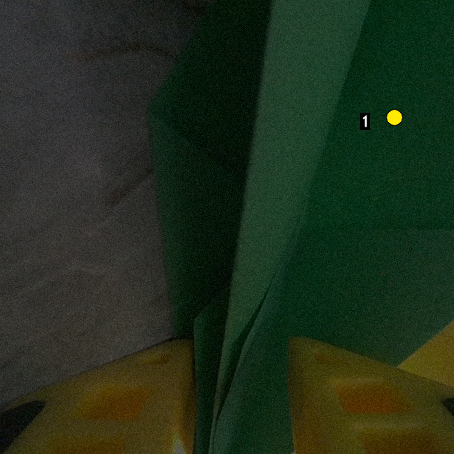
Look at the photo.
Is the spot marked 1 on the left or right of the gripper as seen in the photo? right
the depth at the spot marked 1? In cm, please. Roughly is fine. 7
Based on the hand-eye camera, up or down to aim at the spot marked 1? up
